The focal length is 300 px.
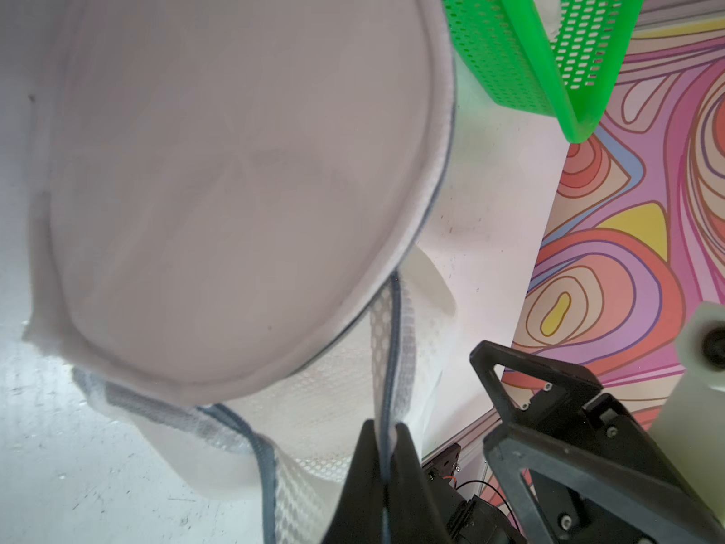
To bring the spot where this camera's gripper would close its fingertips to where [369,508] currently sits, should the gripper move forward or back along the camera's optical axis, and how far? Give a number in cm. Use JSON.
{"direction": "back", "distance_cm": 3.2}

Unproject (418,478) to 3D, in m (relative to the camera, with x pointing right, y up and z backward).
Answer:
(0.013, -0.045, -0.070)

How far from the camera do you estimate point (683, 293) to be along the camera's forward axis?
45.4 cm

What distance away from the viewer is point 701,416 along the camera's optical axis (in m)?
0.13

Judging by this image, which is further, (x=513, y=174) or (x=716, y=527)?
(x=513, y=174)

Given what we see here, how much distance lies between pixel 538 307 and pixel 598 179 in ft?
0.85

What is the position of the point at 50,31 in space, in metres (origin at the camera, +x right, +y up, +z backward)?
(-0.117, 0.085, -0.123)

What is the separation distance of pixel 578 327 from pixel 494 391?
50.4 cm

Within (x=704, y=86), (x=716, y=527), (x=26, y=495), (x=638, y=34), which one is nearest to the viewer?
(x=716, y=527)

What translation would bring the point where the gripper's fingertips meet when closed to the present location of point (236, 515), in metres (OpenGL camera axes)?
(-0.106, -0.131, -0.156)

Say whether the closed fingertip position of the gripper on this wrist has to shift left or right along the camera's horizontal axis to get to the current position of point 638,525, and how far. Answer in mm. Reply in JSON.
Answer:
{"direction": "right", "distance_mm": 101}

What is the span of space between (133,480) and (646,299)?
0.70 m

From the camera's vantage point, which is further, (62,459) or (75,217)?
(62,459)

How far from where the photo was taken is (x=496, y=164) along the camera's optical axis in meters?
0.37

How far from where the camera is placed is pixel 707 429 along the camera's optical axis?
130 mm

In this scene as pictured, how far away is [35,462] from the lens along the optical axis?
0.16m

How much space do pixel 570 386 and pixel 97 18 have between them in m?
0.29

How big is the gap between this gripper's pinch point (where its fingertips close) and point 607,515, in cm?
12.7

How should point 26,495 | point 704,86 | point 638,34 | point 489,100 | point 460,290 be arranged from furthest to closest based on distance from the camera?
point 638,34, point 704,86, point 460,290, point 489,100, point 26,495

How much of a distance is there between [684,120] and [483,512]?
0.65 m

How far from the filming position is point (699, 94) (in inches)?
17.49

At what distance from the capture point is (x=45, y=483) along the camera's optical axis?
0.545 feet

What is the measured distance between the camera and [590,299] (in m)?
0.55

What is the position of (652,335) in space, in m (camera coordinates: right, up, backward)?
(0.496, -0.102, -0.483)

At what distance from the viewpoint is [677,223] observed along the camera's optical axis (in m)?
0.46

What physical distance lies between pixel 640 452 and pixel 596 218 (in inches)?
21.04
